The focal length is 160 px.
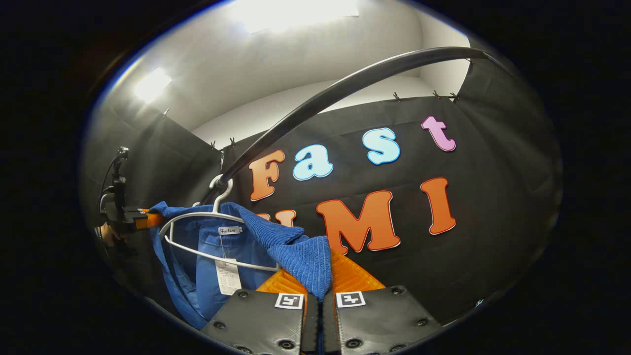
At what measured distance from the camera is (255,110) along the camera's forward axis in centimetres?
212.4

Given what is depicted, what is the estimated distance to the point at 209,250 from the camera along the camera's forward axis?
8.39 inches

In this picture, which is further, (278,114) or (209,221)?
(278,114)

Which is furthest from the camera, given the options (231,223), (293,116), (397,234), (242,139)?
(242,139)

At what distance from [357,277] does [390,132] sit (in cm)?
98.2

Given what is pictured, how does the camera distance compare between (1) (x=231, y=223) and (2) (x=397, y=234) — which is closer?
(1) (x=231, y=223)

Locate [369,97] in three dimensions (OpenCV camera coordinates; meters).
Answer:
(0.740, -1.340, 1.870)

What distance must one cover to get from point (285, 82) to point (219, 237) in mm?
2542

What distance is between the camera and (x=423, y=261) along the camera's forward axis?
0.55m

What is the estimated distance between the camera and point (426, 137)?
2.548ft

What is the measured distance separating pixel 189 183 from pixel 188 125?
2.40m

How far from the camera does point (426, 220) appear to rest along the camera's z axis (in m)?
0.62

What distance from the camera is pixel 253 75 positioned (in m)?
1.64

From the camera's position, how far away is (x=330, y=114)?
1.08m

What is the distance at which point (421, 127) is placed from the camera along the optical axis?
31.99 inches

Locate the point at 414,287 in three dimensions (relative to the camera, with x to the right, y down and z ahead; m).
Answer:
(0.486, 0.598, 0.502)

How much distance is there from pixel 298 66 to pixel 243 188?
2014mm

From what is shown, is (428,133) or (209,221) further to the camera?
(428,133)

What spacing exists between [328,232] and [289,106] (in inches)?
74.61

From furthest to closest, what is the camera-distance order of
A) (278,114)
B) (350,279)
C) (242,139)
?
(278,114) > (242,139) > (350,279)

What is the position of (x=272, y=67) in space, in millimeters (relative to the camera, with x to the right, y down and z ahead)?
(-615, -1787, 1596)

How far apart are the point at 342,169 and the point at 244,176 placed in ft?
2.33

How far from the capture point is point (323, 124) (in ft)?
3.46
